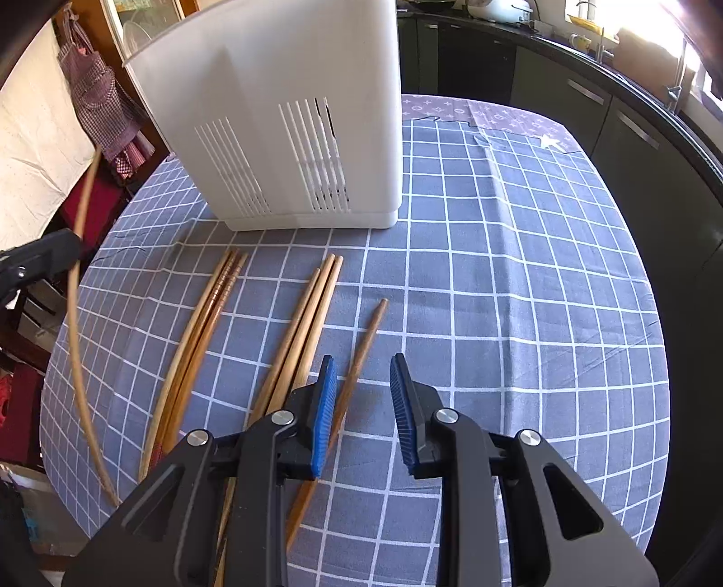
- Work out how far the blue checked cloth near (497, 271) is from the camera's viewpoint.
(A) 0.070m
(B) 0.333m
(C) 0.726m
(D) 0.153m
- (D)
- camera distance: the surface at (577, 217) less than the surface at (268, 100)?
(A) No
(B) Yes
- (A)
- Is the holder near (289, 118) in excess of 0.05m from the lens?
(A) No
(B) Yes
- (B)
- what's the real distance the blue checked cloth near (497, 271) to the holder near (289, 118)
(A) 0.074m
(B) 0.038m
(C) 0.142m
- (C)
- the surface at (382, 254) further than 0.3m from cam
(A) Yes
(B) No
- (B)
- closer to camera: the surface at (353, 179) or the surface at (320, 389)?
(A) the surface at (353, 179)
(B) the surface at (320, 389)
- (B)
- Which object, the surface at (500, 337) or the surface at (546, 235), has more distance to the camera?
(A) the surface at (546, 235)
(B) the surface at (500, 337)
- (A)
